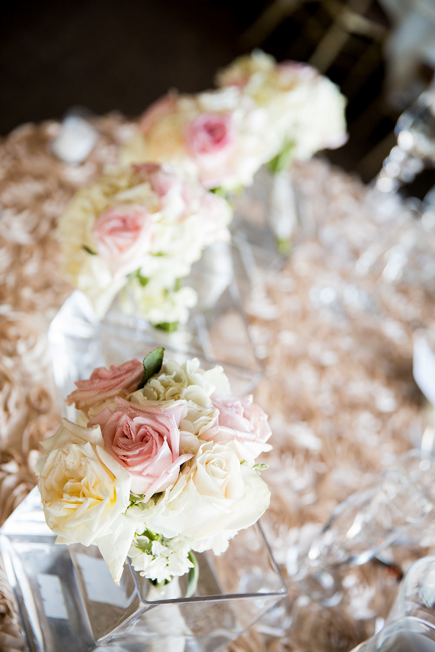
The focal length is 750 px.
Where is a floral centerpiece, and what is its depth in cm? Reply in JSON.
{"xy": [155, 465], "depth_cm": 55.9}
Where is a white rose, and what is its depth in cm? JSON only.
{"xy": [86, 493], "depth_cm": 54.7}
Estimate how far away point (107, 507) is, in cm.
54.6
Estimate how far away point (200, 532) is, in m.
0.574
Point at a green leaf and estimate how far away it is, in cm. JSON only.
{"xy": [192, 576], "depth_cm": 68.8}
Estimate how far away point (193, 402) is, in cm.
60.9
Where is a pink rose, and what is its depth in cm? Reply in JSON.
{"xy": [144, 443], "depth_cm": 56.3}
